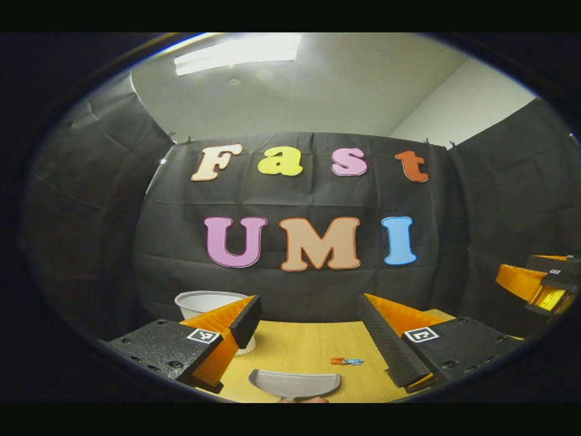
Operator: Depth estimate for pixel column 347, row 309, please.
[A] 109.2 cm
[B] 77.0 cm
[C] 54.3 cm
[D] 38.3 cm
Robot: C
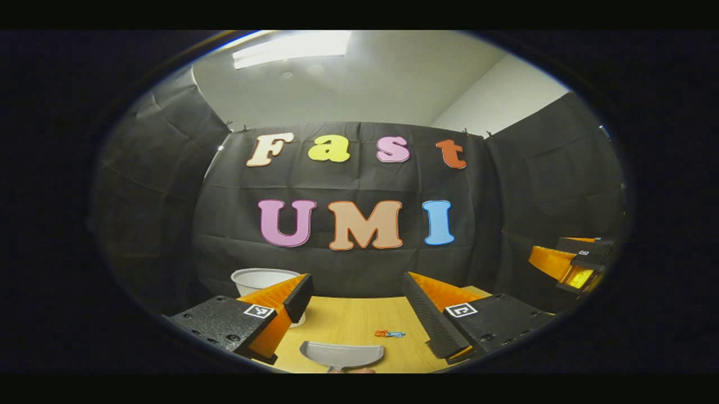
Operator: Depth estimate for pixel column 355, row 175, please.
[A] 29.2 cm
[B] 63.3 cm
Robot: B
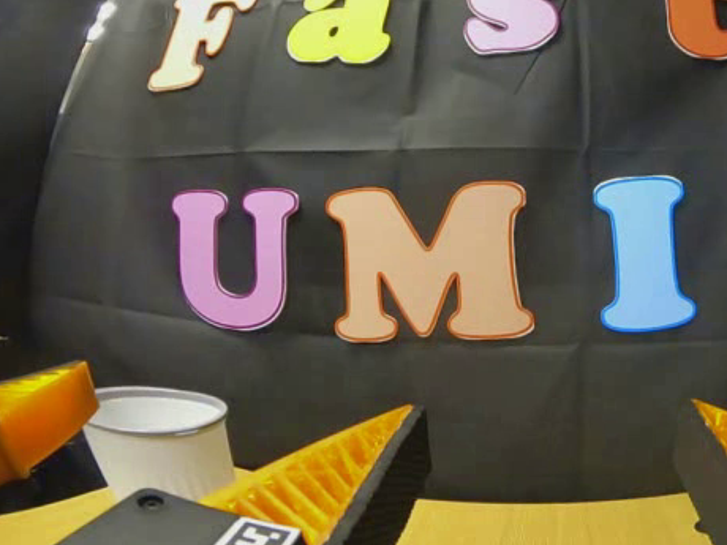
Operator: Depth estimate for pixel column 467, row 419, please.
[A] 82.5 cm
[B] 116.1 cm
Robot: A
